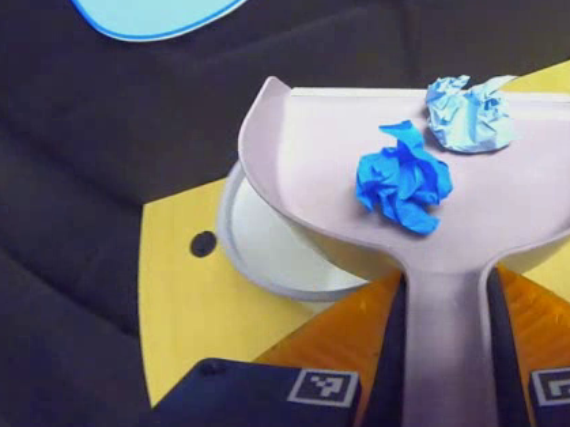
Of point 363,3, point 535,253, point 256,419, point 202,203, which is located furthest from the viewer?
point 202,203

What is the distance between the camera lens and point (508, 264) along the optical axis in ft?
0.45

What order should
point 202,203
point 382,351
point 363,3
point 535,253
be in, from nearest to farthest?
point 382,351
point 535,253
point 363,3
point 202,203

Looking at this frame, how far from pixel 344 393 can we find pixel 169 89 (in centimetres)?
67.4

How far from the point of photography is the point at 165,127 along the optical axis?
2.405 ft

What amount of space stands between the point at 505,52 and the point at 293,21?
409 mm

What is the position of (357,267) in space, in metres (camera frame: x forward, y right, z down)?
(0.171, 0.027, 0.024)

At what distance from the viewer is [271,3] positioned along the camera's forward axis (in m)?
0.57

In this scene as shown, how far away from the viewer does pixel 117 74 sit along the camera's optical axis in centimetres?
63.1

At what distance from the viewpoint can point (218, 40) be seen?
610 millimetres

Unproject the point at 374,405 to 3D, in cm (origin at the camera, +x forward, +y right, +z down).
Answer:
(8.5, 1.5, 4.8)

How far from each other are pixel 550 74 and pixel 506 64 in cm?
10.0

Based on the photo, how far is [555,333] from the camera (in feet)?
0.30

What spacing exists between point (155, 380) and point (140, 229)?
39.4cm

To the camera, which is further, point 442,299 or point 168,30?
point 168,30

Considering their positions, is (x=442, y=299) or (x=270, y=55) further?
(x=270, y=55)

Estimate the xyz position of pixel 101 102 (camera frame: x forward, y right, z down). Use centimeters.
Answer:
(66.8, -32.0, -18.0)

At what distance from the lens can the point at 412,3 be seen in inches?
22.94

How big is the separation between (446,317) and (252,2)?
586 millimetres

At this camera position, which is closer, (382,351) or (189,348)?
(382,351)

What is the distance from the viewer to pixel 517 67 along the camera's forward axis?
0.71 metres

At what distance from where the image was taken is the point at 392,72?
70.1cm

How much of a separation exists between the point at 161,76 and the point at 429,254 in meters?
0.60
